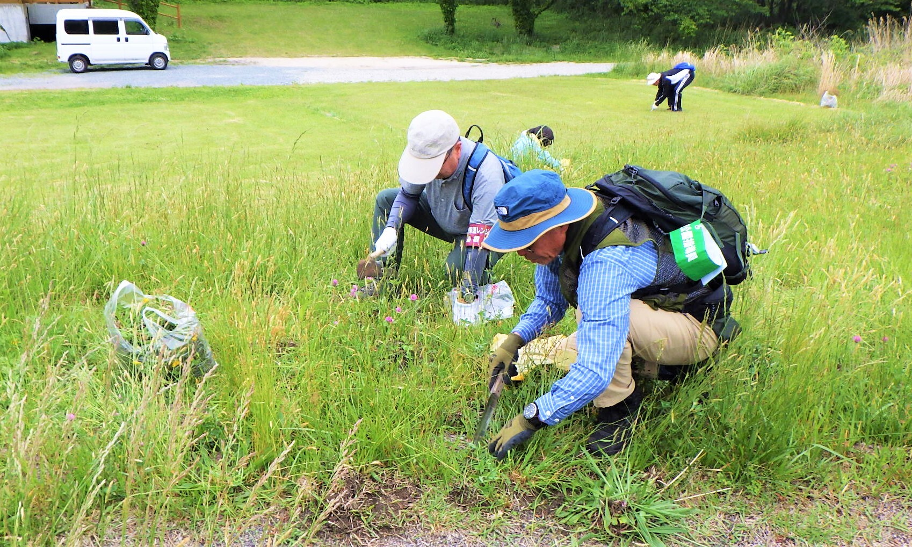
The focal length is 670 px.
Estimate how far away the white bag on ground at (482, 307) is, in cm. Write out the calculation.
Edge pixels: (451, 309), (514, 298)
True span ≈ 33.5 cm
Span in the image = √((514 - 451)² + (309 - 298)²) = 64 px
Distance = focal length · true span / span in the image = 670 · 33.5 / 64 = 350.7 cm
